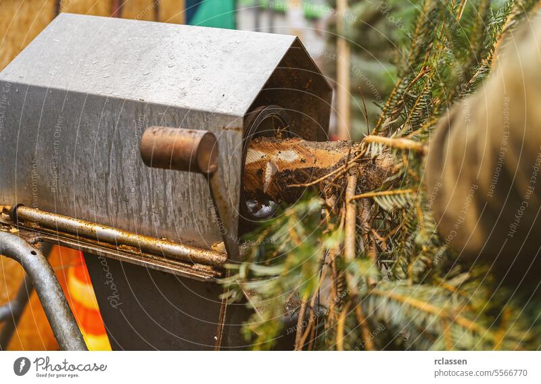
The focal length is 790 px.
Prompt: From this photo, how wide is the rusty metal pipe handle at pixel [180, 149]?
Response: 0.054 m.

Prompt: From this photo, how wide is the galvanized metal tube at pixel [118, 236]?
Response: 0.023 m.

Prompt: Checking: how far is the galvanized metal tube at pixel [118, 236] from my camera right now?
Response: 1.213 m.

